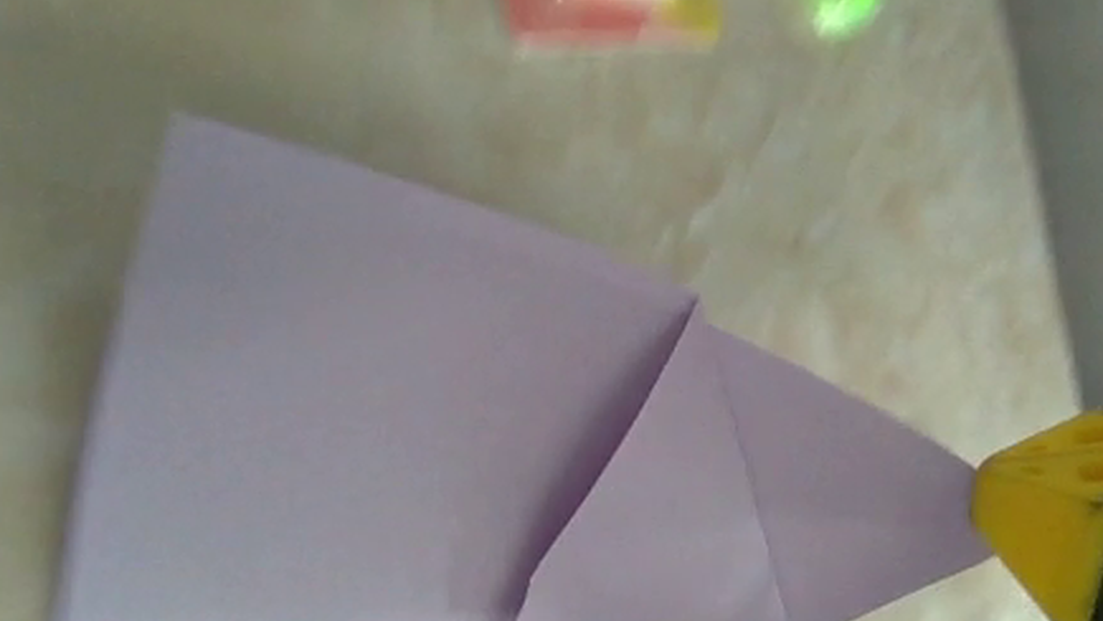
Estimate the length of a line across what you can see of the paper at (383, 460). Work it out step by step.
True span: about 18.6 cm
Edge pixels: (103, 386), (899, 597)
Span in the image = sqrt((899 - 103)^2 + (597 - 386)^2) = 823 px
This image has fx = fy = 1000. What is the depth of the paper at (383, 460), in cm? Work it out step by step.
Distance = focal length * true span / span in the image = 1000 * 18.6 / 823 = 22.6 cm
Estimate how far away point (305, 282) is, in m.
0.21
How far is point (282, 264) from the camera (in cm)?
20.7
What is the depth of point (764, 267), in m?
0.34
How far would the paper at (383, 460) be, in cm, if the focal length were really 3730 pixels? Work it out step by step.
Distance = focal length * true span / span in the image = 3730 * 18.6 / 823 = 84.3 cm
